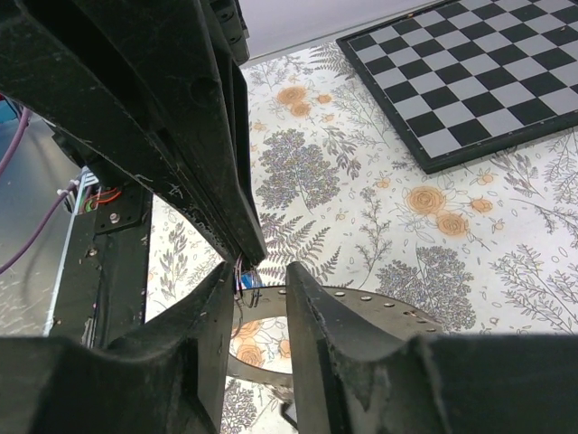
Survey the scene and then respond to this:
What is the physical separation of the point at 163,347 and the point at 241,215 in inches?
2.97

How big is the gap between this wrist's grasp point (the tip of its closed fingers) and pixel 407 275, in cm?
28.2

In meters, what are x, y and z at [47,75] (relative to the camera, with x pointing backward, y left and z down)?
(-0.083, 0.054, -0.032)

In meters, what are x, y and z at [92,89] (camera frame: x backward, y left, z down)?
(-0.091, 0.047, -0.031)

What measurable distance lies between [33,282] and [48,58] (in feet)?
1.69

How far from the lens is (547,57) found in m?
0.51

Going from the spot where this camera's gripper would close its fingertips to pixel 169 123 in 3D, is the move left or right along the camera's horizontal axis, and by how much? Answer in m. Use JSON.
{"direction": "left", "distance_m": 0.022}

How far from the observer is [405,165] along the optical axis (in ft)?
1.57

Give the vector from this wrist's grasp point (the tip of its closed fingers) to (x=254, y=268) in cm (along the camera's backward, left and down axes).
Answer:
(-1.4, 0.3, 0.2)

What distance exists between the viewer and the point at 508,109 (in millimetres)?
471

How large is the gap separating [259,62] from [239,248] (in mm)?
620

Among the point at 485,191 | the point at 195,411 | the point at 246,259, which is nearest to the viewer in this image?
the point at 195,411

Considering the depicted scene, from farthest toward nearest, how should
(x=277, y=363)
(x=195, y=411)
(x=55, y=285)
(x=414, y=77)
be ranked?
(x=414, y=77), (x=55, y=285), (x=277, y=363), (x=195, y=411)

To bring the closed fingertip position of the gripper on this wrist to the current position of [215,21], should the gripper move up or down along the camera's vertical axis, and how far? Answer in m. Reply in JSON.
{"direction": "up", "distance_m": 0.083}

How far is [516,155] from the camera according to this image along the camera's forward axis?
45.6 centimetres

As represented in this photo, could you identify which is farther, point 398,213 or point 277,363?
point 398,213

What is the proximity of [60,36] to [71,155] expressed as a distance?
0.46m

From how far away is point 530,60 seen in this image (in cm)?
51.2

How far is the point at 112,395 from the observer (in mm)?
39

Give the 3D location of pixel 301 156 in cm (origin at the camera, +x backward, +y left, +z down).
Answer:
(-52.7, -1.5, -8.0)

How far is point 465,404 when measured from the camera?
31 millimetres

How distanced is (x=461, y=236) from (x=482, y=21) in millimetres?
363

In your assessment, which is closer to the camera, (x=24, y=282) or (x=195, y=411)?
(x=195, y=411)

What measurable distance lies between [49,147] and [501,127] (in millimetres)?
711

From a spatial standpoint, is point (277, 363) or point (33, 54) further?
point (277, 363)

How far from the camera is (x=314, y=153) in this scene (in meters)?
0.52

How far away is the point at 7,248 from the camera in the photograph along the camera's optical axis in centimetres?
54.2
